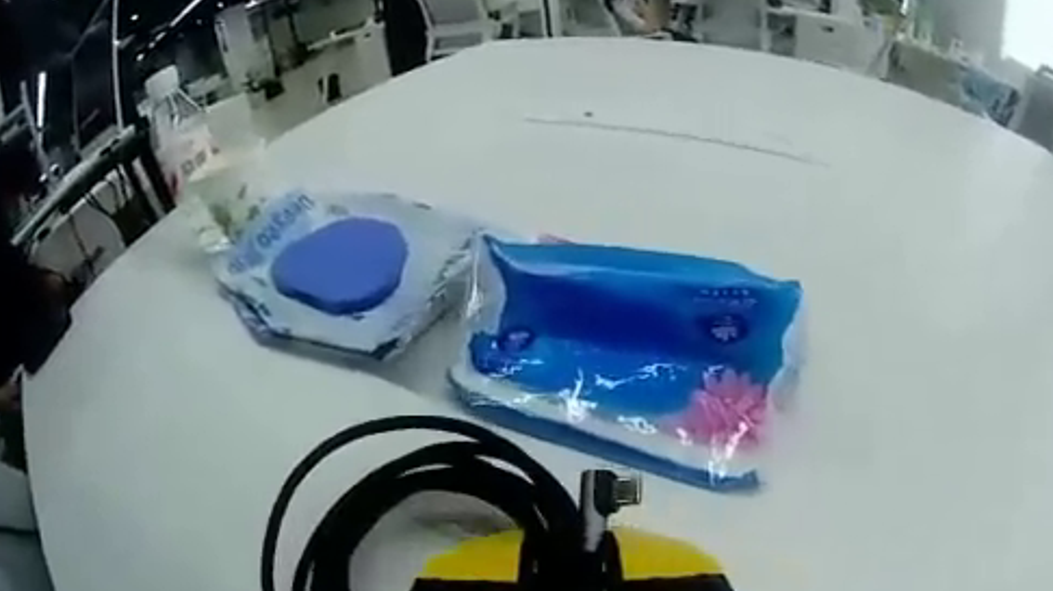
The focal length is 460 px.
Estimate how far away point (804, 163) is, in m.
0.336
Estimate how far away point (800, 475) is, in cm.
14.7
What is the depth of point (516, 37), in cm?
263.0
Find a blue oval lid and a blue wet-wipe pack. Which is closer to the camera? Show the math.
Blue oval lid: at (347, 265), depth ≈ 24.7 cm
Blue wet-wipe pack: at (631, 353), depth ≈ 18.0 cm
Depths: 18.0 < 24.7
Closer to the camera: blue wet-wipe pack
